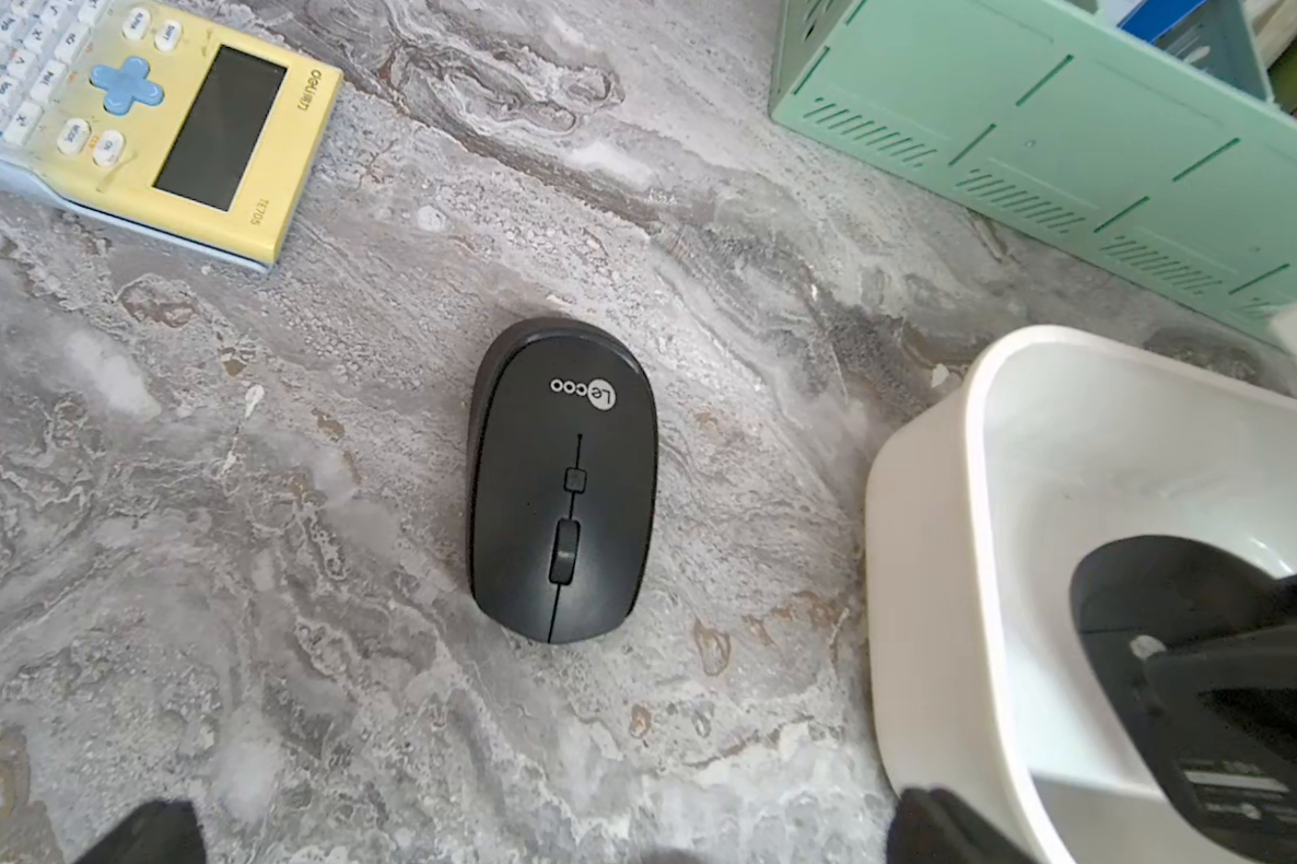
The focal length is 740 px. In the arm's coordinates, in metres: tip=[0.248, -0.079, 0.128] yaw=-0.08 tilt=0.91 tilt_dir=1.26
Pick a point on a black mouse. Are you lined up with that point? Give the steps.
Black mouse: at (559, 408)
Spot straight below the gripper: (424, 781)
Gap right in the image ≈ 0.030 m
Gap up in the image ≈ 0.094 m
Image right, in the arm's axes = (cos(yaw), sin(yaw)) = (cos(-0.08), sin(-0.08)) = (0.997, -0.080)
Image up, in the arm's axes = (-sin(yaw), cos(yaw)) = (0.080, 0.997)
Move = gap right × image right + gap up × image up = 0.030 × (0.997, -0.080) + 0.094 × (0.080, 0.997) = (0.037, 0.091) m
Target = tip + move = (0.248, -0.079) + (0.037, 0.091) = (0.285, 0.012) m
Distance to move = √(0.037² + 0.091²) = 0.098 m
Lined up (within 0.02 m)? 0.098 ≥ 0.02, so no
